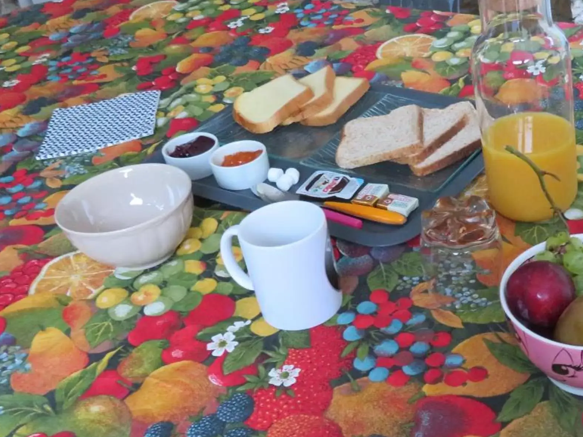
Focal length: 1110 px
Any idea how wide the white mug is in centimetres? Digits only.
=> 8.5
What's the straight distance from the white mug at [285, 264] over to the glass carafe at [522, 84] in centimetres? Digits only.
=> 29.6
what depth is the glass carafe at
(in centimetres) Digits only.
=> 103.9
